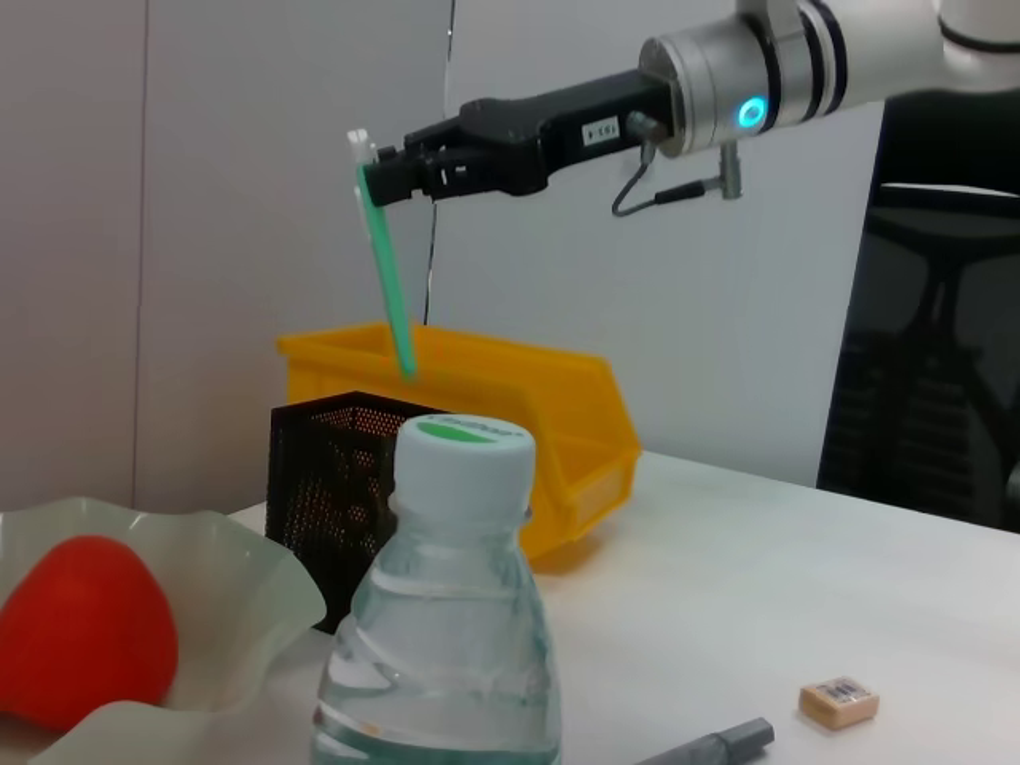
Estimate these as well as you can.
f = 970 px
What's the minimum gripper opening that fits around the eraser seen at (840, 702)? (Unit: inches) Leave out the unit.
1.0
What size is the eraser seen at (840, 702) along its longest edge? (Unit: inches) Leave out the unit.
1.4
